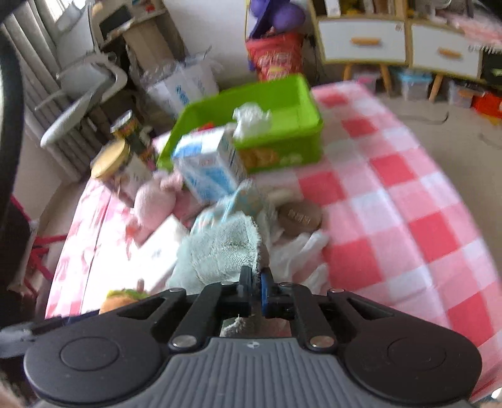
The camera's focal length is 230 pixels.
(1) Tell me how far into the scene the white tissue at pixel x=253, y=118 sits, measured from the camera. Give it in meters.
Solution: Estimated at 0.296 meters.
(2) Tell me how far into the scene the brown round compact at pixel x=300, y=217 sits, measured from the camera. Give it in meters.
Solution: Estimated at 0.268 meters.
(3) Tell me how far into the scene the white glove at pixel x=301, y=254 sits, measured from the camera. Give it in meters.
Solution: Estimated at 0.233 meters.
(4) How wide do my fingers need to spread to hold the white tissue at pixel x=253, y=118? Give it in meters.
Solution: I'd say 0.048 meters.
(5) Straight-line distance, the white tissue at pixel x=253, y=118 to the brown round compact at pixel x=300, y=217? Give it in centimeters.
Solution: approx 14.7 centimeters
